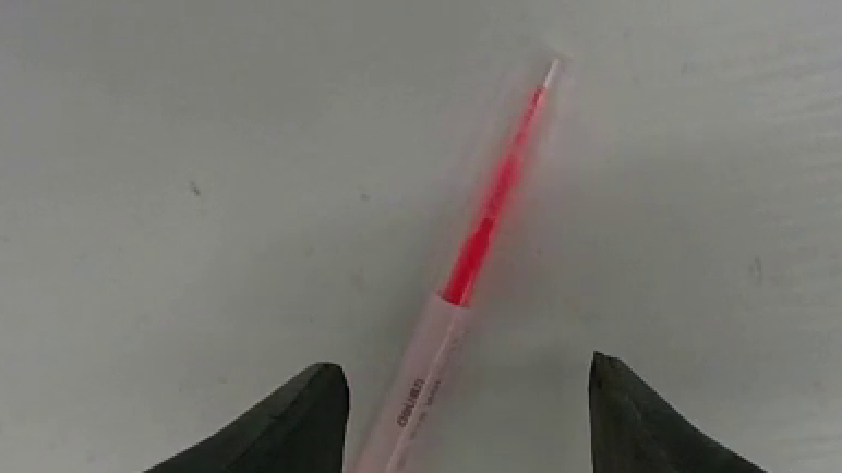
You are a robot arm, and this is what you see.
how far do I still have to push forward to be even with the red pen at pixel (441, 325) 2.9 centimetres
